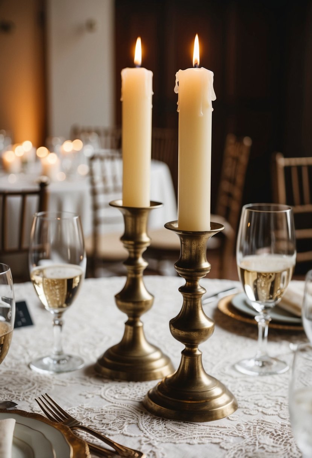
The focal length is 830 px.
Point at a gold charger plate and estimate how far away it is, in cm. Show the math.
Pixel: (247, 318)
Endpoints: (218, 304), (303, 330)
Size in the image = sqrt((303 - 218)^2 + (330 - 304)^2) = 89 px
Physical size ≈ 13.0 cm
Distance from the camera = focal length * physical size / size in the image = 830 * 13.0 / 89 = 121.2 cm
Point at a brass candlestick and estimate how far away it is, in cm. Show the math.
Pixel: (191, 332)
Endpoints: (190, 420), (193, 232)
Size in the image = sqrt((193 - 190)^2 + (420 - 232)^2) = 188 px
Physical size ≈ 21.6 cm
Distance from the camera = focal length * physical size / size in the image = 830 * 21.6 / 188 = 95.4 cm
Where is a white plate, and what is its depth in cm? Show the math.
Pixel: (274, 312)
Endpoints: (232, 300), (300, 322)
Size in the image = sqrt((300 - 232)^2 + (322 - 300)^2) = 71 px
Physical size ≈ 10.6 cm
Distance from the camera = focal length * physical size / size in the image = 830 * 10.6 / 71 = 123.9 cm
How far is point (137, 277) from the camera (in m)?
1.071
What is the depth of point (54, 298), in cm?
106.3
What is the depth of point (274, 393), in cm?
101.1
